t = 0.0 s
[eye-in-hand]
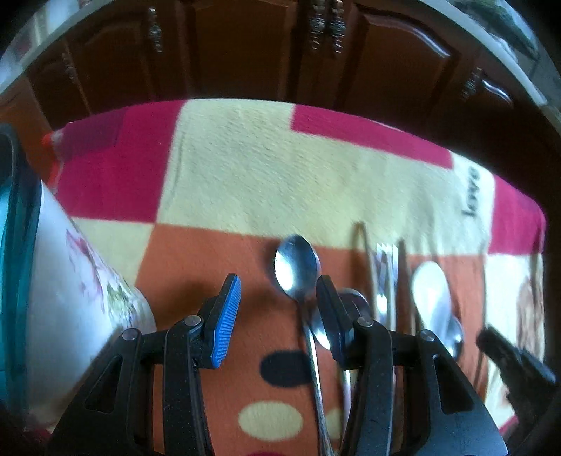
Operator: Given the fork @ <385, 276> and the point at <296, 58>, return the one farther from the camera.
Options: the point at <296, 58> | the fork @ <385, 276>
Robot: the point at <296, 58>
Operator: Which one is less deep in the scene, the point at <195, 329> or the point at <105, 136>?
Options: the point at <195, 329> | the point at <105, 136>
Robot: the point at <195, 329>
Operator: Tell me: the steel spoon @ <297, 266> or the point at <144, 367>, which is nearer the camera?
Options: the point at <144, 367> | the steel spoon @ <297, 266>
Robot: the point at <144, 367>
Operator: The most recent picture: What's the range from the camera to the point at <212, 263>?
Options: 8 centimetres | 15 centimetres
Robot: 15 centimetres
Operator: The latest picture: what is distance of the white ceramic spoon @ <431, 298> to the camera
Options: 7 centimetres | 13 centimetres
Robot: 13 centimetres
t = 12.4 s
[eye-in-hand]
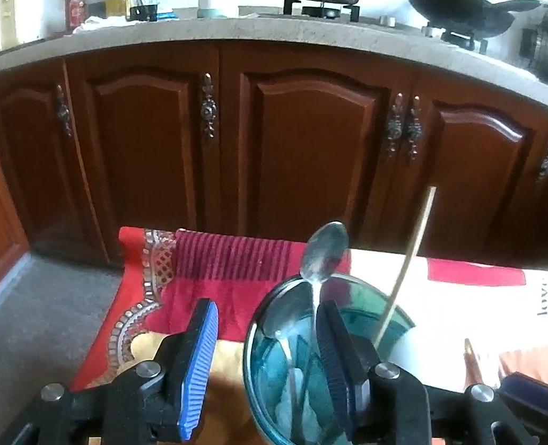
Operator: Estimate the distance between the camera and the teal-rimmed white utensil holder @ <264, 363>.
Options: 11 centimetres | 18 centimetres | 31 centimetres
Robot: 18 centimetres
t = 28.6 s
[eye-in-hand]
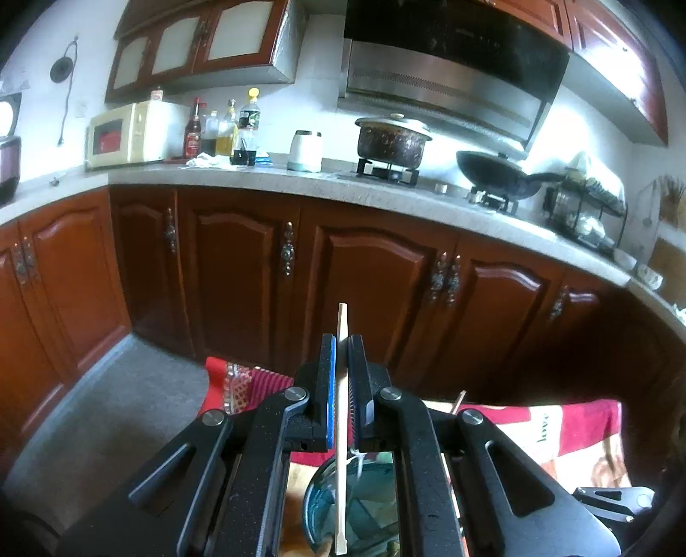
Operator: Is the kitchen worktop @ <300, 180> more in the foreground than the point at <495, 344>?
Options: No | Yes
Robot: Yes
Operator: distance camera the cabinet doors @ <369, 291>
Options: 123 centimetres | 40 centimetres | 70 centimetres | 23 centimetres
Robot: 70 centimetres
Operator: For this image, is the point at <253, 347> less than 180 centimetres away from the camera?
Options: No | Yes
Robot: Yes
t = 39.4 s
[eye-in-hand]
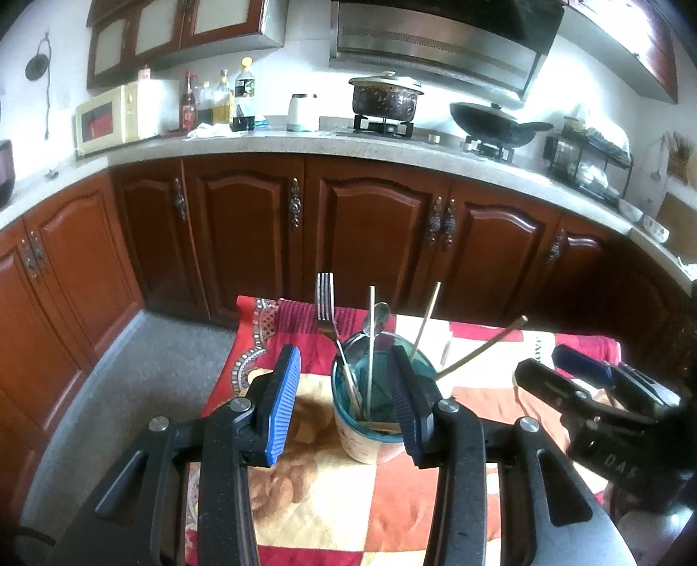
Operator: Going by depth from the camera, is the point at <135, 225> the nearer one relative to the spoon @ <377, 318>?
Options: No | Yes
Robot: No
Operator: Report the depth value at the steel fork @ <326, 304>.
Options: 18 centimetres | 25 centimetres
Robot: 25 centimetres
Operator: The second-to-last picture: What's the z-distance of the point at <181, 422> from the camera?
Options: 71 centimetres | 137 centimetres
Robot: 71 centimetres
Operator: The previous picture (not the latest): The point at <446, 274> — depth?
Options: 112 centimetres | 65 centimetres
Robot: 65 centimetres
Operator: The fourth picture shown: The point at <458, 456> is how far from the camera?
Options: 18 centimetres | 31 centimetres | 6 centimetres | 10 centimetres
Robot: 6 centimetres
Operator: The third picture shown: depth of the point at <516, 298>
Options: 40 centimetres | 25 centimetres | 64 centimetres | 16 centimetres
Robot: 64 centimetres
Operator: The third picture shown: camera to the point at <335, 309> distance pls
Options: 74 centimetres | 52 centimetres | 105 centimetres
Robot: 74 centimetres
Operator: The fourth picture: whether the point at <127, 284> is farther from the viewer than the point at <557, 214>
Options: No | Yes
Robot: Yes
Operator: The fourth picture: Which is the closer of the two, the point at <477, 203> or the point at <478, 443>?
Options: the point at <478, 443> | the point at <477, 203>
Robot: the point at <478, 443>
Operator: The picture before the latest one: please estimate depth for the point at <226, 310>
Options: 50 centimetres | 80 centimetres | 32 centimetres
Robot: 80 centimetres
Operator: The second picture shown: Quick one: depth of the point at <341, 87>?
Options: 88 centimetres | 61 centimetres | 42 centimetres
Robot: 61 centimetres
